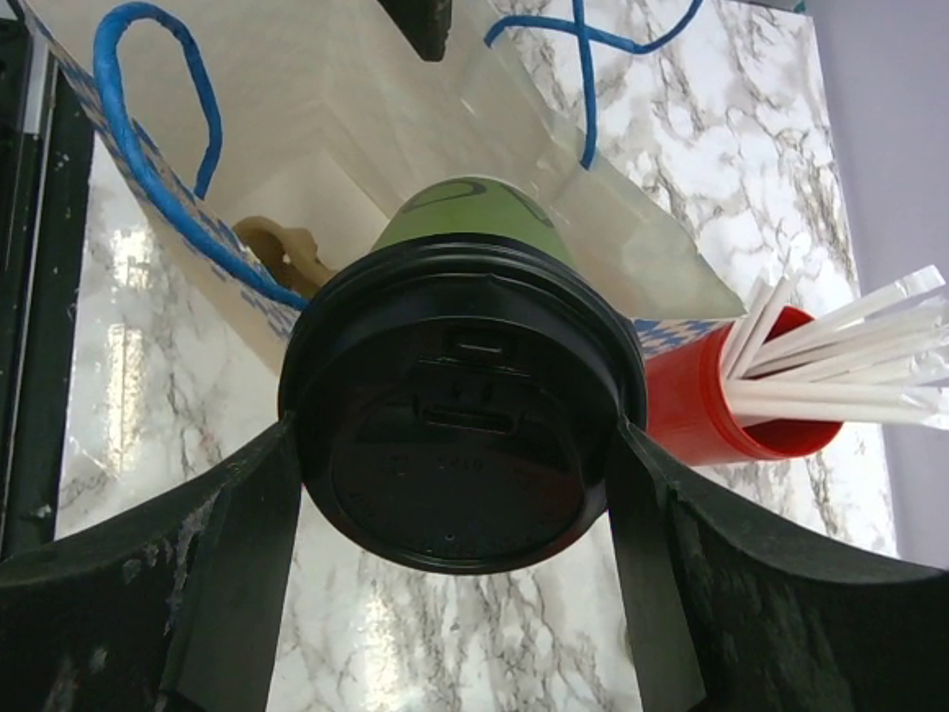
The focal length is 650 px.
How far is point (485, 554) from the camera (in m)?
0.160
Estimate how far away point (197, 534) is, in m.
0.091
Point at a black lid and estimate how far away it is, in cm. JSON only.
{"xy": [462, 378], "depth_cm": 13.2}
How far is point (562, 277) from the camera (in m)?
0.135
